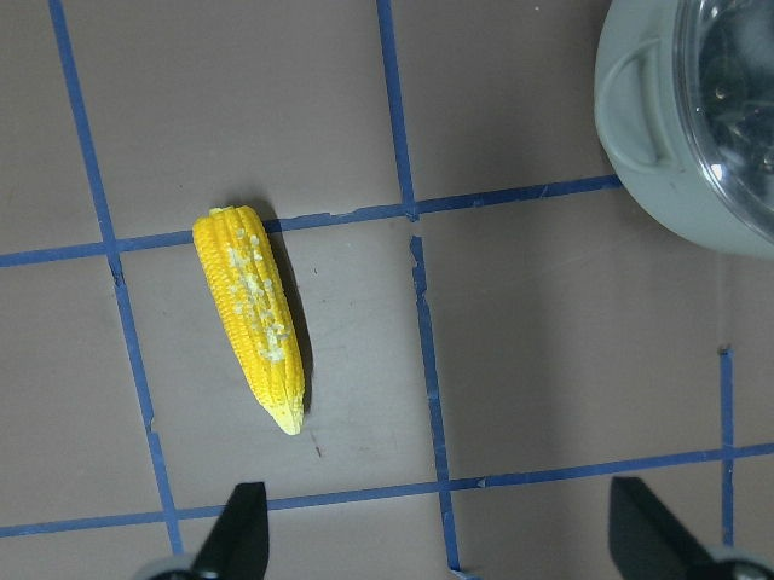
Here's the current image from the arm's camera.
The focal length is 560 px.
TCP aim correction toward the corn at x=230, y=238: 0.127 m to the left; 0.068 m up
gripper advance to level with the corn at x=230, y=238: 0.243 m
